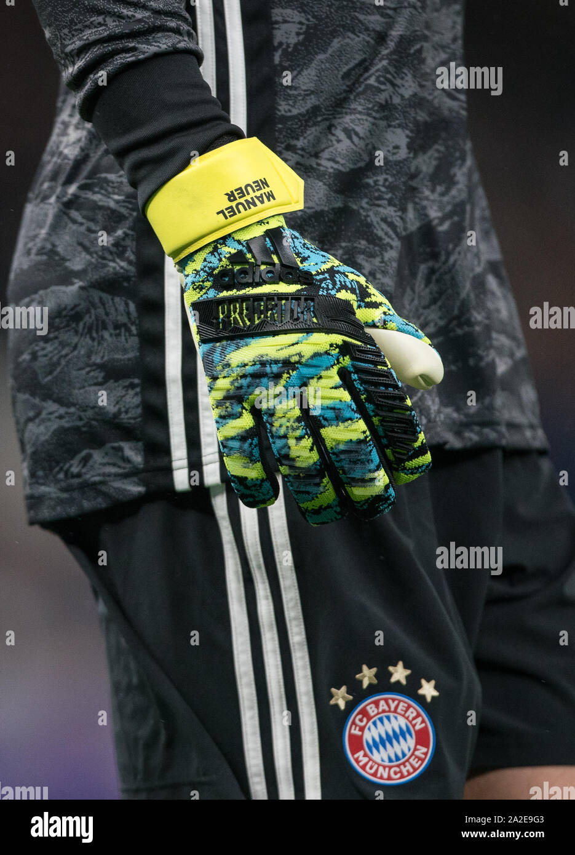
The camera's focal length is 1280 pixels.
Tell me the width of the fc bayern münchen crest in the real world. ~6.6 centimetres.
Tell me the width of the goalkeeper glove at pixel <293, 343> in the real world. ~12.6 centimetres.
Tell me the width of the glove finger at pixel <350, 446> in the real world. ~3.0 centimetres.
